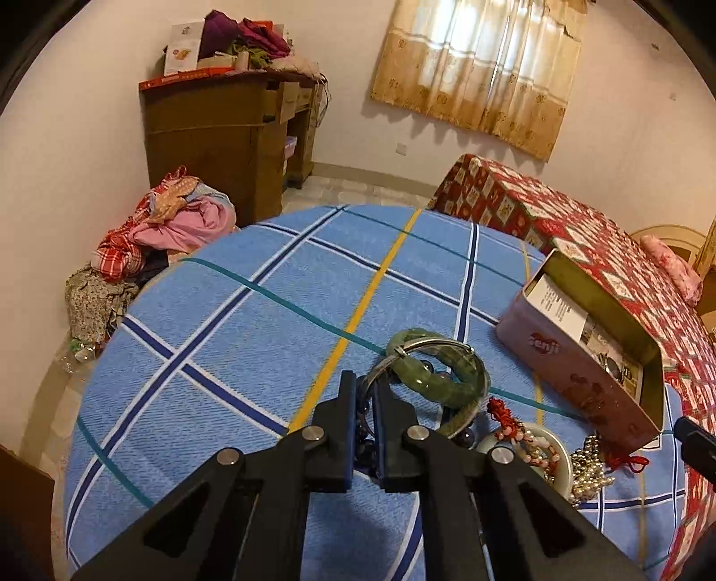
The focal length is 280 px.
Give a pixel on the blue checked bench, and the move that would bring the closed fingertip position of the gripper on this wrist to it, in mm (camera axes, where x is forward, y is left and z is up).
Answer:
[251,322], offset (38, 71, 25)

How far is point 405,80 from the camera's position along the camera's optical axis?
138.8 cm

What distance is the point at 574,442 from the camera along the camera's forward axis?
14.7cm

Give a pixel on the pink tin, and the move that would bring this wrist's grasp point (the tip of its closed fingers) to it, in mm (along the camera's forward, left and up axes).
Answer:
[577, 371], offset (31, -169, -15)

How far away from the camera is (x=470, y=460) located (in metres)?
0.067

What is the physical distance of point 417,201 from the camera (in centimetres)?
195.0

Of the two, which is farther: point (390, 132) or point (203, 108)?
point (390, 132)

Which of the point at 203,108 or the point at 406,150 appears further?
the point at 406,150

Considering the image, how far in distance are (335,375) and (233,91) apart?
3.395 ft

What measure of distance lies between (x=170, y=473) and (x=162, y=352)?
0.243 feet

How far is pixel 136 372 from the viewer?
0.389 ft

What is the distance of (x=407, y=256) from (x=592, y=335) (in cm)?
23.9

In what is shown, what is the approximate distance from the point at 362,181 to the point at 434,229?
1.942 m

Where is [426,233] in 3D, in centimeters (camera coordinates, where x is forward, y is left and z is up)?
(29.8, -7.4, 8.4)

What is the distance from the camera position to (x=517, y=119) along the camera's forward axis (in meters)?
1.439

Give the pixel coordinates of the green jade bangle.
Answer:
[441, 380]

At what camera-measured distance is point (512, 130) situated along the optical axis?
1510mm

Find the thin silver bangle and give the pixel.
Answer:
(430, 347)

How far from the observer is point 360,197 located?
1801mm

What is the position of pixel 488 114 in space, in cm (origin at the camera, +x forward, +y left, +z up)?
(146.6, -92.4, 140.1)

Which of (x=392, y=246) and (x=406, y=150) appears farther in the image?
(x=406, y=150)
